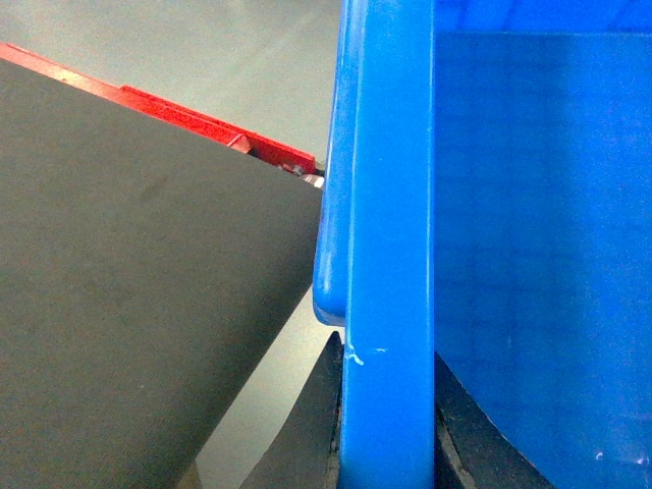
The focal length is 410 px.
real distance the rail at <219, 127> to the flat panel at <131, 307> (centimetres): 32.0
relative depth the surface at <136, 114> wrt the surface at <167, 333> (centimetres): 16.2
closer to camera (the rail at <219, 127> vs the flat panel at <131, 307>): flat panel
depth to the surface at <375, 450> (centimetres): 6.4
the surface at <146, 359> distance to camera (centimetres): 34.8
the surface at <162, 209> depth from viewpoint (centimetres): 44.1
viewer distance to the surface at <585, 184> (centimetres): 24.6
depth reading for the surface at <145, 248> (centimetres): 41.4
